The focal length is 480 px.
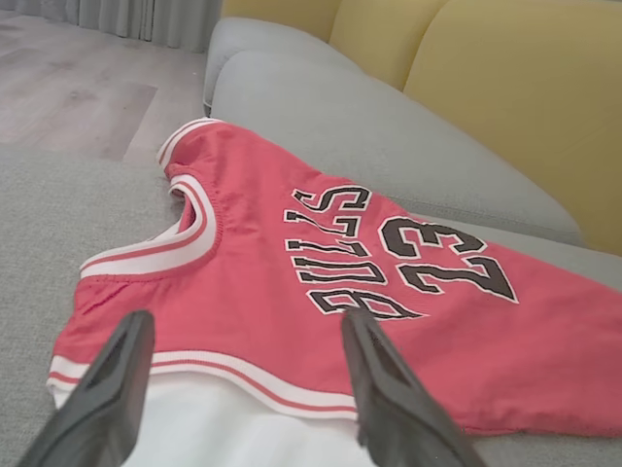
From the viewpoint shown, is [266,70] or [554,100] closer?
[554,100]

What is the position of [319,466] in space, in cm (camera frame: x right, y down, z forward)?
(0.4, 9.3, 18.3)

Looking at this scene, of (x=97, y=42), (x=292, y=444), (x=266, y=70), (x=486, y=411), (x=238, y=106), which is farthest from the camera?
(x=97, y=42)

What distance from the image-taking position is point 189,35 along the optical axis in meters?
3.52

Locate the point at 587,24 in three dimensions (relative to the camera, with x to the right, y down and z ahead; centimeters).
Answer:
(52.2, -39.5, 100.9)

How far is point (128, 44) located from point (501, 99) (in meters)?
2.75

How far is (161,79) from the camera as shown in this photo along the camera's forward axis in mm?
2487

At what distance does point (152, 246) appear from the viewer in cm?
25.8

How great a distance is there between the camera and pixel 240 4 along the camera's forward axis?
2691 millimetres

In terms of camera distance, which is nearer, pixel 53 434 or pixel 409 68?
pixel 53 434

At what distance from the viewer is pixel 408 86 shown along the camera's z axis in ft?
5.65

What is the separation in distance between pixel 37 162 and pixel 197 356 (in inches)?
10.94

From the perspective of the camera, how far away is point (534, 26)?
1.15 m

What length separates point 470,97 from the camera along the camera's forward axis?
4.317 ft

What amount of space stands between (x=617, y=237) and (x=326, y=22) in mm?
2313

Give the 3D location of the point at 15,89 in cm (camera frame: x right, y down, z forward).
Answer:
(-113.3, -56.2, 173.6)

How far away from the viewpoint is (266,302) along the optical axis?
0.864ft

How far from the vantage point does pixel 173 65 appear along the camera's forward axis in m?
2.89

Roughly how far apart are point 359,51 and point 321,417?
221.0cm

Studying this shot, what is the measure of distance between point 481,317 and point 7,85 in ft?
6.68

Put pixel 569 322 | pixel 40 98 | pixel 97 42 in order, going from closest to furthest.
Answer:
pixel 569 322 < pixel 40 98 < pixel 97 42

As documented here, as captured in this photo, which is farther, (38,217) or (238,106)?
(238,106)

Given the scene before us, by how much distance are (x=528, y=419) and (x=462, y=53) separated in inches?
52.79
